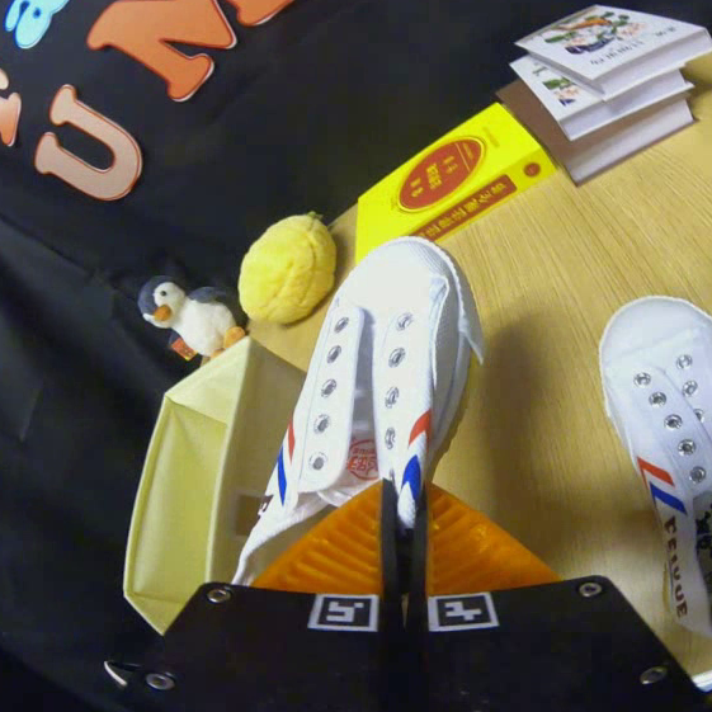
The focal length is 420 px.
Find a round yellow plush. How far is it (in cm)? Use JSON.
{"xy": [290, 263], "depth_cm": 53.4}
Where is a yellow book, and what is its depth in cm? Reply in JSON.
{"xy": [486, 161], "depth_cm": 43.2}
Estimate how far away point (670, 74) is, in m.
0.272
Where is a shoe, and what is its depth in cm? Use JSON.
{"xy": [352, 400], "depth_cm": 15.8}
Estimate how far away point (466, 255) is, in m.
0.430
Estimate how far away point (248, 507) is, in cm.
20.1
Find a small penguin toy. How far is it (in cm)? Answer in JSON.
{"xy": [193, 314], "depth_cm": 69.1}
